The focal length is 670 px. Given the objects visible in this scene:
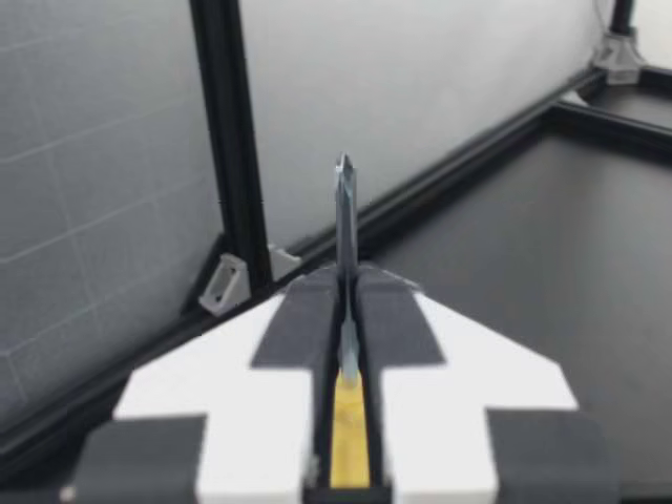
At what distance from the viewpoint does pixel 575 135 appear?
64.7 centimetres

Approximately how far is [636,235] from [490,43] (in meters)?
0.212

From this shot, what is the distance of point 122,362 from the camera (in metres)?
0.376

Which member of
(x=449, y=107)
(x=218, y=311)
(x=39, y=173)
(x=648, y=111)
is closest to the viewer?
(x=39, y=173)

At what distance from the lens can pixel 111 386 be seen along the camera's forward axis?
1.182 ft

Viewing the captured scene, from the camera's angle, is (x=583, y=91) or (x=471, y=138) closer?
(x=471, y=138)

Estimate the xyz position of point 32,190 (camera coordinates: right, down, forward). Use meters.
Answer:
(-0.153, -0.027, 0.315)

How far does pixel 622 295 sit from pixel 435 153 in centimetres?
21.0

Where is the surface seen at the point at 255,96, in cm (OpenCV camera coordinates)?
(-6.1, -9.2, 40.2)

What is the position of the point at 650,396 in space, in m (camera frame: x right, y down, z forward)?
(0.159, 0.080, 0.363)

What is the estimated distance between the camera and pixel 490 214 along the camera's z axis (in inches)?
20.88

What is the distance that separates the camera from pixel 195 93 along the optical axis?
0.366 metres

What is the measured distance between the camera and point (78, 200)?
1.099 ft

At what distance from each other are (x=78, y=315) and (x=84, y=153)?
0.090 metres

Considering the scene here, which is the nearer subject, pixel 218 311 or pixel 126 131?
pixel 126 131

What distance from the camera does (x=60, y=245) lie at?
0.337 metres

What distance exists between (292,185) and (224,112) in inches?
4.09

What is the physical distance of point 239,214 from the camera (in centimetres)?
40.0

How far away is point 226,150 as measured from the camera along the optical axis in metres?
0.374

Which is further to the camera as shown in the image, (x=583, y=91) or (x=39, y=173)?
(x=583, y=91)

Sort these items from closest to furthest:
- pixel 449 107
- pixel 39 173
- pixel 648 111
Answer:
pixel 39 173 < pixel 449 107 < pixel 648 111

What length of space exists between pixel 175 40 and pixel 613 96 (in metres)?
0.548

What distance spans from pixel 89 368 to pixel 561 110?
0.502 m
